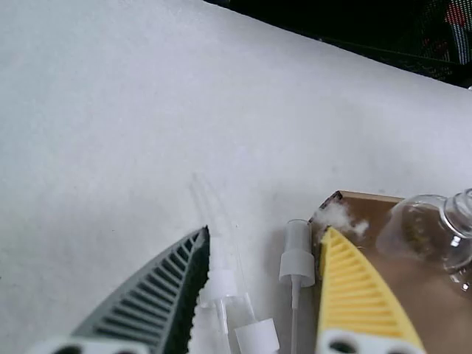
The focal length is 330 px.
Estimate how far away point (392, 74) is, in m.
0.374
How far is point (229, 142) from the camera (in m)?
0.270
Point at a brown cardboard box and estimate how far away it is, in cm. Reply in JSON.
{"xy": [438, 310], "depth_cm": 22.8}
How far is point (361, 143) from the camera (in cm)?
30.3
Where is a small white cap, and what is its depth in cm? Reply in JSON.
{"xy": [297, 262], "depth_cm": 19.9}
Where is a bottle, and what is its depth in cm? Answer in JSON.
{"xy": [426, 228], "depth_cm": 16.2}
